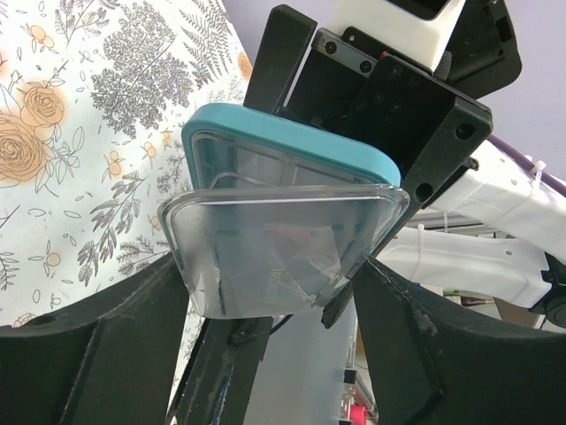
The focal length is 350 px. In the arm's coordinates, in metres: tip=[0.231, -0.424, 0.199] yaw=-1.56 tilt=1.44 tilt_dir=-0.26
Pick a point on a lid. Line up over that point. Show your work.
Lid: pixel (260, 251)
Spot straight below the gripper: (29, 288)
Error right in the picture ≈ -0.033 m, ignoring height (the point only appears right of the landing spot because of the viewpoint)
Error up in the picture ≈ -0.008 m, ignoring height (the point only appears above the landing spot because of the viewpoint)
Picture right, in the arm's axes = (cos(yaw), sin(yaw)) = (cos(-1.56), sin(-1.56)) = (0.011, -1.000)
Picture up, in the arm's axes = (-sin(yaw), cos(yaw)) = (1.000, 0.011)
Move = error right × picture right + error up × picture up = -0.033 × (0.011, -1.000) + (-0.008) × (1.000, 0.011) = (-0.008, 0.033) m
New position = tip + move = (0.231, -0.424) + (-0.008, 0.033) = (0.223, -0.391) m
Distance to move = √((-0.008)² + 0.033²) = 0.034 m
Lined up before the move (within 0.02 m)? 0.034 ≥ 0.02, so no
